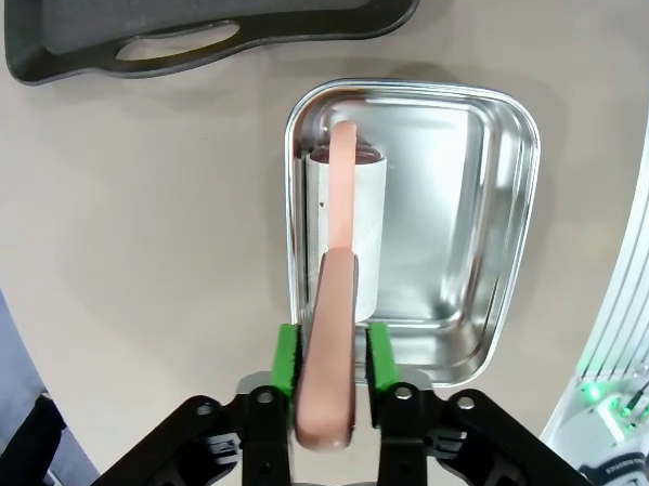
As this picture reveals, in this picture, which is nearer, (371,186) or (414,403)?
(414,403)

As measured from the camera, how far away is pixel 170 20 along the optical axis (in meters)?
0.21

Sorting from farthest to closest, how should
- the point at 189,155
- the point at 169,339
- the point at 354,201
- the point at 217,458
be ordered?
the point at 169,339, the point at 189,155, the point at 354,201, the point at 217,458

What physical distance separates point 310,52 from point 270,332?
0.21 metres

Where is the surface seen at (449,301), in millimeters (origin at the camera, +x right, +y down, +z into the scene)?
(91, 43, 276)

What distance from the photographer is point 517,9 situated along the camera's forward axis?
0.624ft

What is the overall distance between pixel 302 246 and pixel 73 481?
3657mm

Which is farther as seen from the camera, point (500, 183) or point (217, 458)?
point (500, 183)

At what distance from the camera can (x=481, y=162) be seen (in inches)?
9.07

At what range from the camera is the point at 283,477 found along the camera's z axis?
0.242ft

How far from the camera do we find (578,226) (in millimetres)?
244

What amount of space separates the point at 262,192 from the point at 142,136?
0.10m

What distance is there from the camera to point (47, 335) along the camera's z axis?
1.142ft

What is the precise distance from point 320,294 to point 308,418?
63 millimetres

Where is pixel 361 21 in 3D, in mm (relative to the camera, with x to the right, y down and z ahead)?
(20, -122, 193)

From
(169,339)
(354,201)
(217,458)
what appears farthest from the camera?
(169,339)

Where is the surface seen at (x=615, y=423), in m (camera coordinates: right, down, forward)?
(0.450, 0.280, 0.441)

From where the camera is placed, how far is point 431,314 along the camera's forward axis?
0.926 feet

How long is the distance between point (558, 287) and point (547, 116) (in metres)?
0.13

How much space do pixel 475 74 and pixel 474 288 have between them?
0.14 m

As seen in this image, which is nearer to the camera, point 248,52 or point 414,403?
point 414,403

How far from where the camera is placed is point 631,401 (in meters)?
0.45

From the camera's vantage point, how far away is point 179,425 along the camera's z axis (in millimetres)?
90
